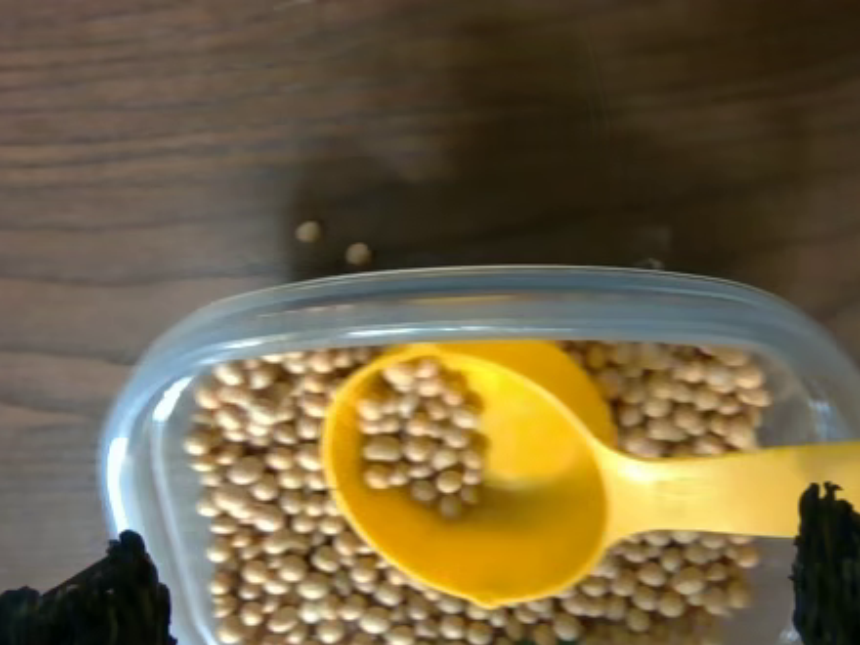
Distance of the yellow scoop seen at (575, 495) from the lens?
about 14.5 centimeters
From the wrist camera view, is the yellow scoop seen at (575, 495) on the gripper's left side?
no
